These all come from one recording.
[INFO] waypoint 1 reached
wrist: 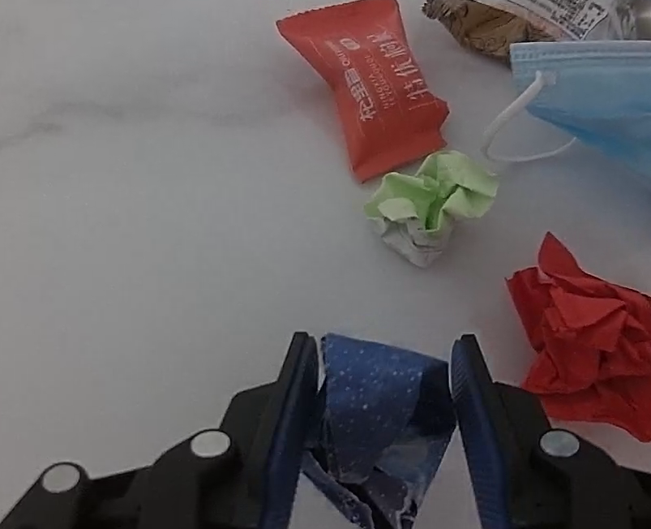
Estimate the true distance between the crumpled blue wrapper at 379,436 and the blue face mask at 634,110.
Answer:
roughly 13.8 centimeters
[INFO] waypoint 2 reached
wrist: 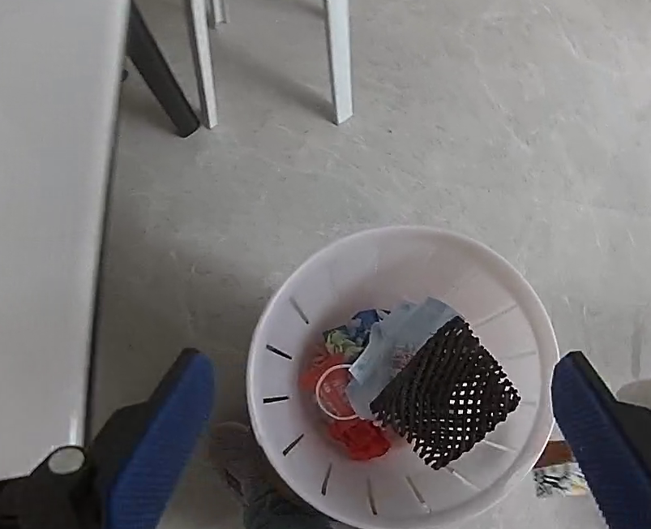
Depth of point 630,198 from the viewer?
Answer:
roughly 98.3 centimeters
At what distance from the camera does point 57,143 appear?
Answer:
roughly 19.1 centimeters
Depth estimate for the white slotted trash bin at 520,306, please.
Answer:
roughly 40.5 centimeters
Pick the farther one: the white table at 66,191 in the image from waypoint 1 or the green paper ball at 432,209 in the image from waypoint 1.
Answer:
the white table
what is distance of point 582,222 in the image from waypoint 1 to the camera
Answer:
roughly 18.2 centimeters
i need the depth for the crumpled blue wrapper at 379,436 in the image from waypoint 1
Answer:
roughly 9.5 centimeters
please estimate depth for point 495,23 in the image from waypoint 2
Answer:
roughly 108.7 centimeters
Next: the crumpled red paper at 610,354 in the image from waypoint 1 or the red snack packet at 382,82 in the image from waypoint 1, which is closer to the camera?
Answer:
the crumpled red paper
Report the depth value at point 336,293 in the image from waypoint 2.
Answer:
roughly 48.2 centimeters
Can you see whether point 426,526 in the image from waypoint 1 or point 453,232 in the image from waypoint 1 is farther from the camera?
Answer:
point 453,232 in the image from waypoint 1
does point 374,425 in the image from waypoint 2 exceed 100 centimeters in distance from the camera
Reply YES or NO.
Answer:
NO
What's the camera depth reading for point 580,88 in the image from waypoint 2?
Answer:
roughly 105.0 centimeters
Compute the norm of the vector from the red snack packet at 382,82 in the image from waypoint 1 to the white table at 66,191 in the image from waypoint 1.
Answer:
roughly 13.7 centimeters
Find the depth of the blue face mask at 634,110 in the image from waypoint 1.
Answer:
roughly 14.3 centimeters
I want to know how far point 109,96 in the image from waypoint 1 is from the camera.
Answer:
roughly 20.7 centimeters
